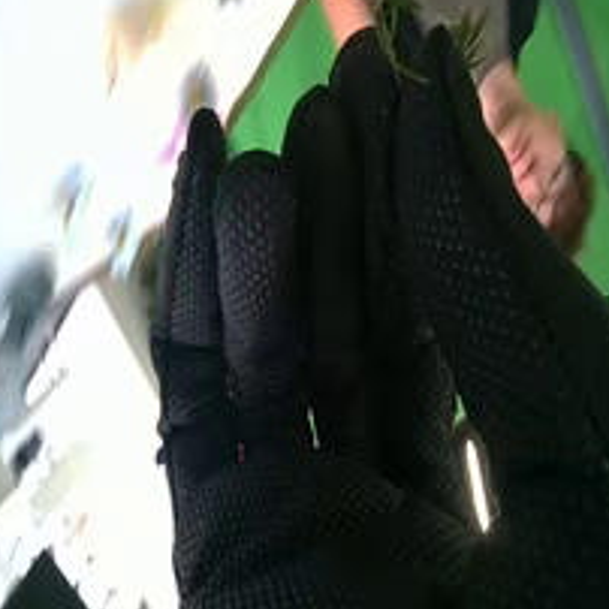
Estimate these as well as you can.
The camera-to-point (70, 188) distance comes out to two hundred forty-two millimetres.
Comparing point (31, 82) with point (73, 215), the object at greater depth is point (73, 215).
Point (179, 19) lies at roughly two hundred thirty millimetres from the camera.
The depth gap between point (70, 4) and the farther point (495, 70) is five hundred eighty-four millimetres.
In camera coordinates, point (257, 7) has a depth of three hundred seventeen millimetres.
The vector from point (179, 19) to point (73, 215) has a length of one hundred twenty millimetres.
